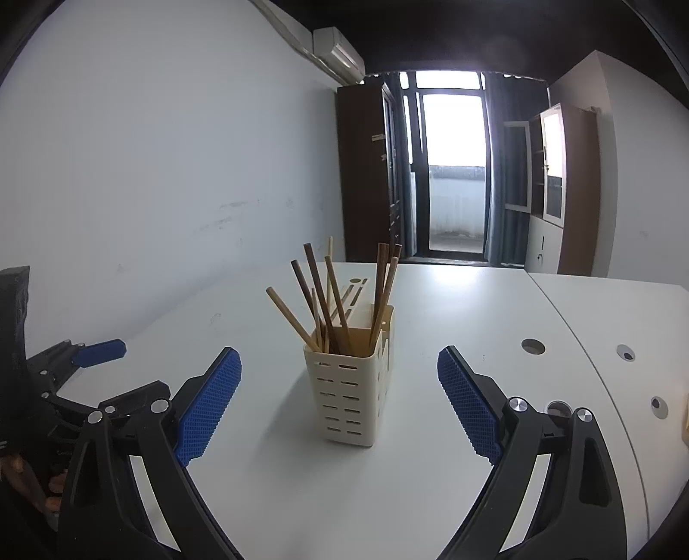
What distance is the point at (183, 368) from the camera at?
A. 0.23 m
B. 1.81 m
C. 0.45 m
D. 0.90 m
Answer:
C
Estimate the distance between the camera and the point at (500, 165).
A. 2.35 m
B. 0.50 m
C. 5.07 m
D. 1.09 m
Answer:
A
Find the real distance, not the image one, between the point at (390, 59) and the point at (255, 172).
A. 6.87 m
B. 4.00 m
C. 2.33 m
Answer:
C
